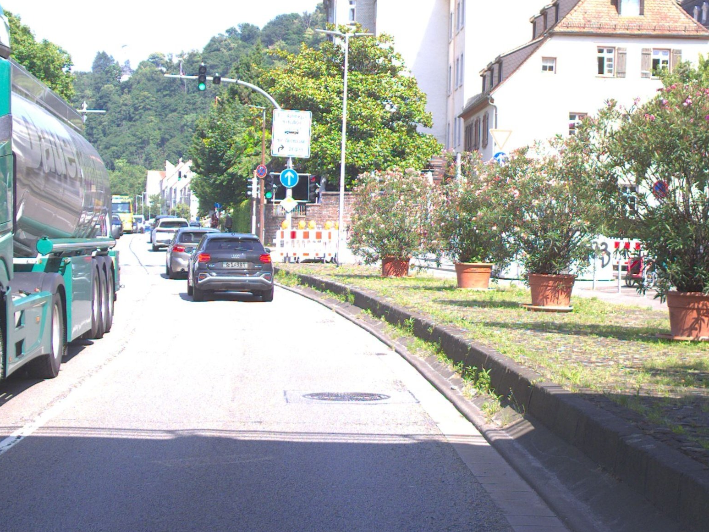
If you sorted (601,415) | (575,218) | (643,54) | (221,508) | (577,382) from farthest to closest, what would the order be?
(643,54) → (575,218) → (577,382) → (601,415) → (221,508)

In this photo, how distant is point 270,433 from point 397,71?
2436 inches

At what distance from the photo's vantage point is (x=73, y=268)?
1878 centimetres

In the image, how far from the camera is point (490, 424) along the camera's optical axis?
1287 centimetres

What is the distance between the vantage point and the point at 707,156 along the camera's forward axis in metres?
19.2

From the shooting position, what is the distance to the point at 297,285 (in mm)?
41391

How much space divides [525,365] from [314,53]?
199 ft

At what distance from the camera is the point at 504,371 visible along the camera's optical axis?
1477cm

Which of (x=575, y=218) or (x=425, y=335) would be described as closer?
(x=425, y=335)

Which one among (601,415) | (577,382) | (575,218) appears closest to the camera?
(601,415)

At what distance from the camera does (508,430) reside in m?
12.5

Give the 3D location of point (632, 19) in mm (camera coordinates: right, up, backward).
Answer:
(12520, 11014, -70687)

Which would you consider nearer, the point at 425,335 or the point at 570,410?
the point at 570,410

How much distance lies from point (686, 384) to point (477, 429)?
1734 millimetres

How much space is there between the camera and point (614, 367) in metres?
14.4

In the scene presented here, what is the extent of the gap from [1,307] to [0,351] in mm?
366

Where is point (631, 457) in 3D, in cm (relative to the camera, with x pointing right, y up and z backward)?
(158, -108, -896)

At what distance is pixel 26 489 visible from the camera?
382 inches

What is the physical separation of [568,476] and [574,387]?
2324mm

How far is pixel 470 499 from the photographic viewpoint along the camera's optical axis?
9403 mm

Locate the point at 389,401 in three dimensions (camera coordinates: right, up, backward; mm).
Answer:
(340, -1288, -15031)

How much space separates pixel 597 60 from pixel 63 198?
2163 inches

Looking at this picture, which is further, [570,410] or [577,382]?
[577,382]
